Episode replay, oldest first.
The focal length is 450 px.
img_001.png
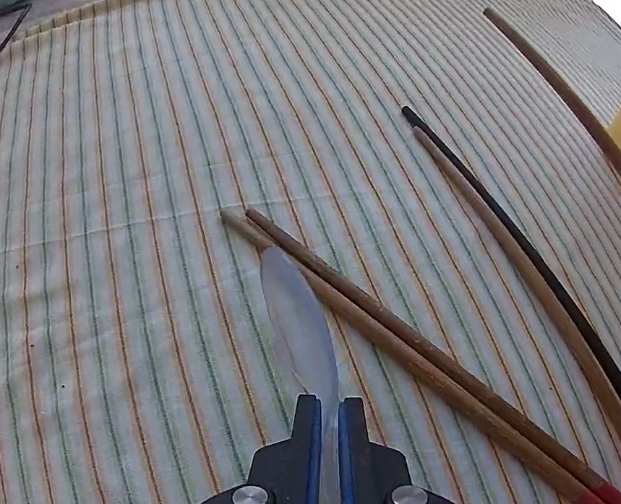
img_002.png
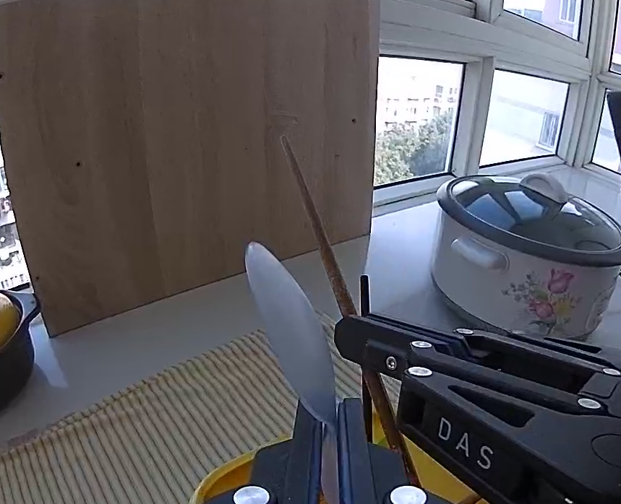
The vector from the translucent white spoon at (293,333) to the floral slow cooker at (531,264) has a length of 40.4 centimetres.
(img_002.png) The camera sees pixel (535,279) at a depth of 45.6 centimetres.
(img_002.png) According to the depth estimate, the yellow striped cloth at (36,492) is 29.8 centimetres from the camera.
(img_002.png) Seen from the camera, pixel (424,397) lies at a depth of 11.0 centimetres.
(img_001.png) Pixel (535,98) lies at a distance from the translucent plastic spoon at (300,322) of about 22.1 centimetres.
